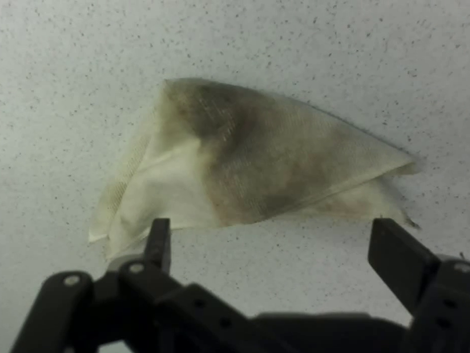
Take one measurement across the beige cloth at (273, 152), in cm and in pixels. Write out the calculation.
Actual size ≈ 20.0 cm
Endpoints: (116, 171), (378, 140)
Size in the image = √((378 − 116)² + (171 − 140)²) = 264 px
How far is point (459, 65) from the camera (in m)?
0.236
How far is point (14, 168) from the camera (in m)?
0.322
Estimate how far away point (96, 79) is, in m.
0.270
